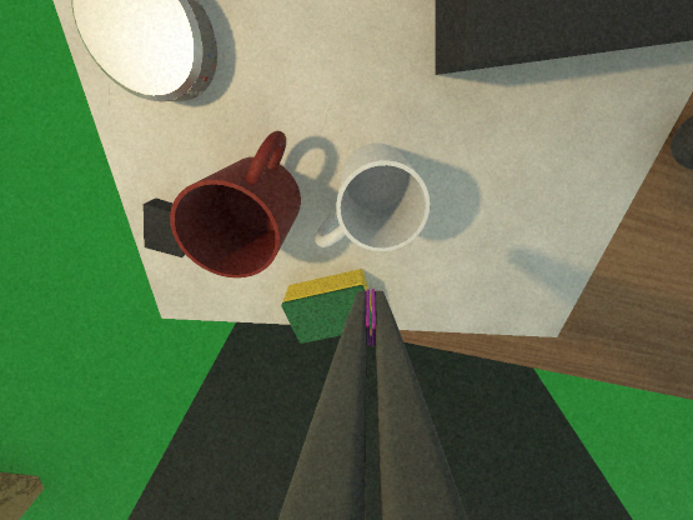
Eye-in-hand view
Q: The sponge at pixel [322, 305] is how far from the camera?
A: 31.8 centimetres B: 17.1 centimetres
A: A
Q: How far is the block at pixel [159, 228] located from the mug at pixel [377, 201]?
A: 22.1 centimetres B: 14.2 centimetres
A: A
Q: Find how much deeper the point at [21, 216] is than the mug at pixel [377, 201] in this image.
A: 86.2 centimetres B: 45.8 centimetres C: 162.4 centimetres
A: A
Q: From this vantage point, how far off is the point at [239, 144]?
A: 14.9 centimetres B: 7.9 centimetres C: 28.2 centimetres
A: C
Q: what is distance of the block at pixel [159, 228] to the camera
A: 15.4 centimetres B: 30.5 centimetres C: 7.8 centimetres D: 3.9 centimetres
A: B
